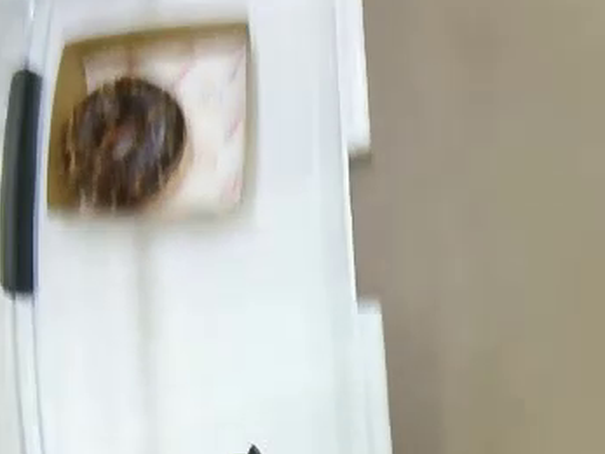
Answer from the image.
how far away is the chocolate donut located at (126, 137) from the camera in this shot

About 41.4 centimeters

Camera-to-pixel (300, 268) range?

About 41.0 centimeters

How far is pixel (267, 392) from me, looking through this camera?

About 39.7 centimeters

